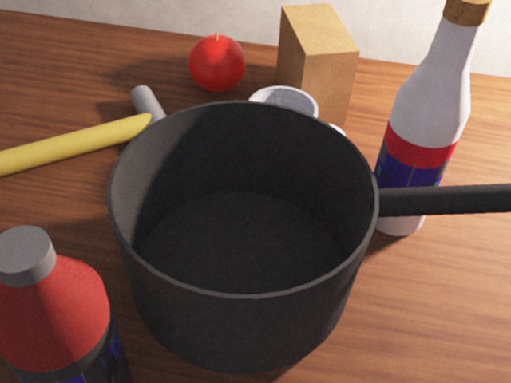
What's the distance from my viewpoint to the hammer at x=85, y=137? In millimeters, please. Tell me briefly. Answer: 549 mm or so.
Where along the depth axis is the bottle at x=430, y=110, counting from the camera? In millimeters, please. Tell me briefly. Answer: 401 mm or so.
how far apart the spot at x=240, y=166 and the hammer at x=85, y=137
In millimeters, please. Tell me briefly. Answer: approx 175 mm
Say how far the pot at x=254, y=229 is from the spot at x=136, y=167. In millimeters, please. Tell me briefly. Answer: About 132 mm, straight-line.
How far are the box at x=317, y=57 and the spot at x=0, y=283 from each other? In millimeters, please. Tell me briefly. Answer: Around 383 mm, point to point.
how far away is the spot at x=0, y=283 from the camera in this shot
In millimeters, please. Tell me briefly. Answer: 276 mm.
Is the pot at x=254, y=229 less than 1000 mm from the camera? Answer: Yes
Say the depth of the box at x=317, y=57. In millimeters, please. Tell me briefly. Answer: The box at x=317, y=57 sits about 543 mm away.
